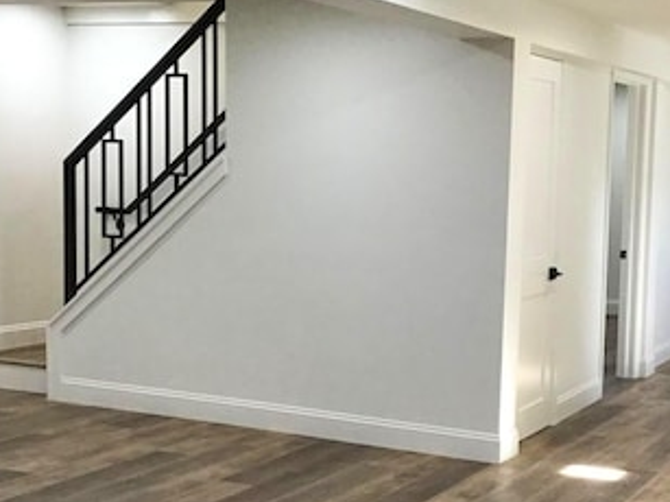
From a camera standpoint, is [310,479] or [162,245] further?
[162,245]

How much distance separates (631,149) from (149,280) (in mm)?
3371

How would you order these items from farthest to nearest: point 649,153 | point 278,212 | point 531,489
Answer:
point 649,153, point 278,212, point 531,489

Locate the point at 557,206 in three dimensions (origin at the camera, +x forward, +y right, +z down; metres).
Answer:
(6.43, 1.22, -0.25)

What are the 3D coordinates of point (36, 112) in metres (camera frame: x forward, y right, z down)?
(8.34, -2.03, -0.94)

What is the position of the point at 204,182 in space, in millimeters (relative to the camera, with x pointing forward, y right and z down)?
(6463, -695, -365)

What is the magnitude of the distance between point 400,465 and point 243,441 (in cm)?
91

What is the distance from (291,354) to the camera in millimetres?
6281

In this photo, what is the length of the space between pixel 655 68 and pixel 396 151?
251 centimetres

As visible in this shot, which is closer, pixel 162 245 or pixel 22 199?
pixel 162 245

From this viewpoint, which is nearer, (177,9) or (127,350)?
(127,350)

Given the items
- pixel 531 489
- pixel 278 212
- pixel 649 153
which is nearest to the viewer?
pixel 531 489

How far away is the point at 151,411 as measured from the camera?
6768 millimetres

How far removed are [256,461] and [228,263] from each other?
1.18 metres

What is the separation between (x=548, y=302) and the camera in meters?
6.45

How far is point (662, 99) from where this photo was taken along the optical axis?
8.08 metres

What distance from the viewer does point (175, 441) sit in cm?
615

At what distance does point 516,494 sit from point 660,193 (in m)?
3.65

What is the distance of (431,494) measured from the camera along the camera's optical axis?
5.21 metres

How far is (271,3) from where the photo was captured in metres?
6.18

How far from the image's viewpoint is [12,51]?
26.7 ft

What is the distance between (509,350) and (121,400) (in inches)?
93.6

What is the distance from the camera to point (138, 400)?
682 cm
